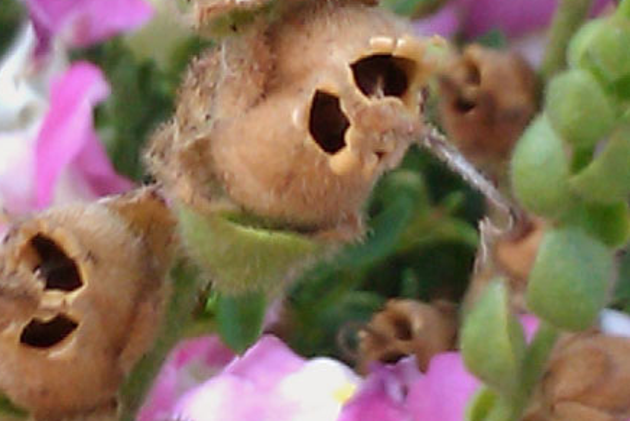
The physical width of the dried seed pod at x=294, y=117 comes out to 1.0 centimetres.
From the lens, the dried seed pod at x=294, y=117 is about 13.3 centimetres away.
